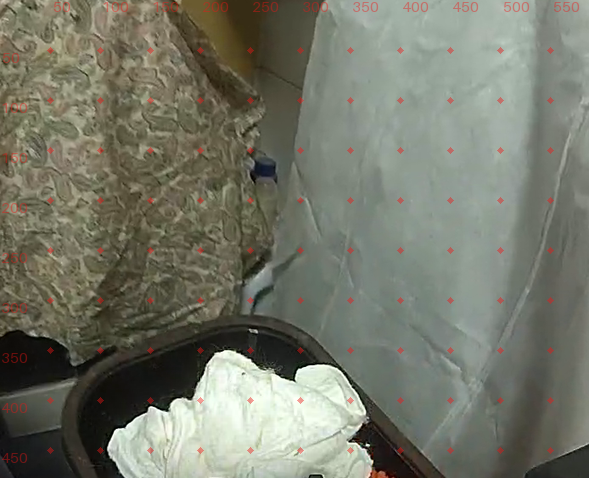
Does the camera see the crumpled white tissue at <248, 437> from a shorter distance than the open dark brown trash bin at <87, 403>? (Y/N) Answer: Y
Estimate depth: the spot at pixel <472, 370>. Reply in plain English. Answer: Depth: 14.8 in.
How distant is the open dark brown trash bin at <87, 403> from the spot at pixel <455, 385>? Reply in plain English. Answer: 11.1 in
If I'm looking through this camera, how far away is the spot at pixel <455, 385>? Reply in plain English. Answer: It's about 15.2 in away.
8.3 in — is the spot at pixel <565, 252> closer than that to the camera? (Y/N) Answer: N
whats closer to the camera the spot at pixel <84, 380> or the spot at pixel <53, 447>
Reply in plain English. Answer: The spot at pixel <84, 380> is closer to the camera.
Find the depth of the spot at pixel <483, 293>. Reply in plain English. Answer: About 14.3 in.
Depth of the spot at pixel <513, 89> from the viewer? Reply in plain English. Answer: Roughly 13.0 in from the viewpoint.
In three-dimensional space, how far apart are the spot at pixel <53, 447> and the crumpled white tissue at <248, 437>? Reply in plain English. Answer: Somewhere around 35.1 in.
